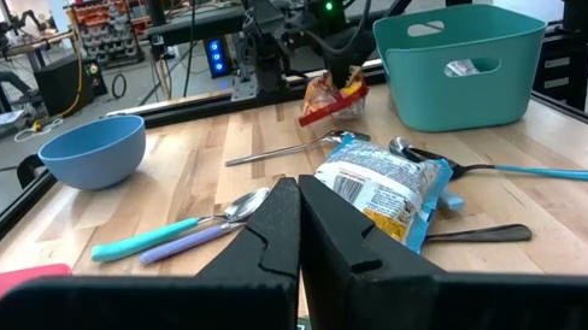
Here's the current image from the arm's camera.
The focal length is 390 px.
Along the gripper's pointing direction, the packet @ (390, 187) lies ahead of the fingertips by 19.2 cm.
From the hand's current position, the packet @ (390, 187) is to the right.
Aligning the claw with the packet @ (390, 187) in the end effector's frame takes 9.9 cm to the right and 10.5 cm down.
